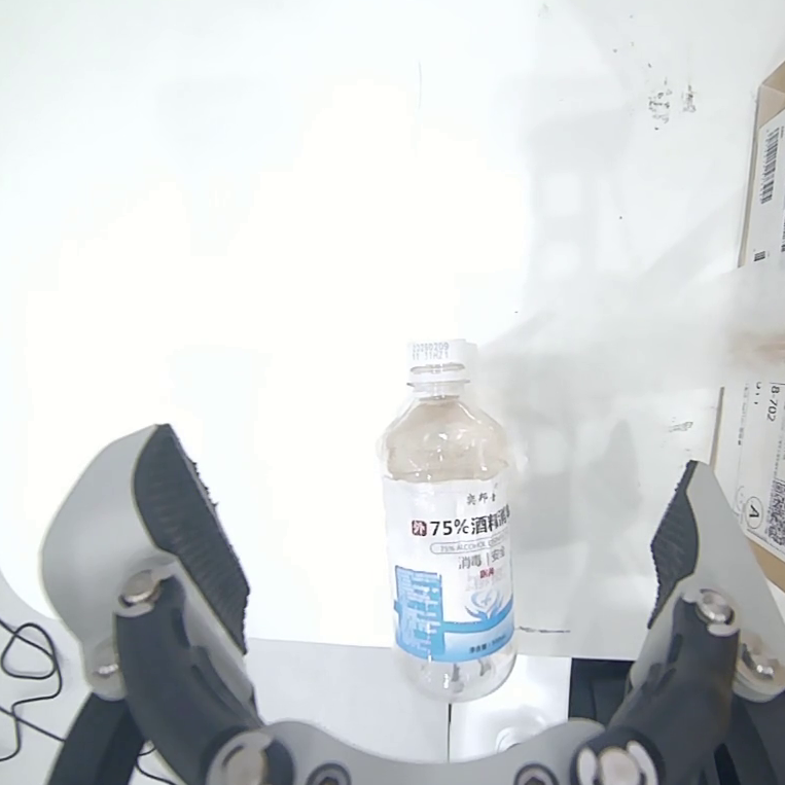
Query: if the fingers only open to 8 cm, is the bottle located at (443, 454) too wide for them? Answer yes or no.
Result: No
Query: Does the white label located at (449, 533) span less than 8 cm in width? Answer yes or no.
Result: Yes
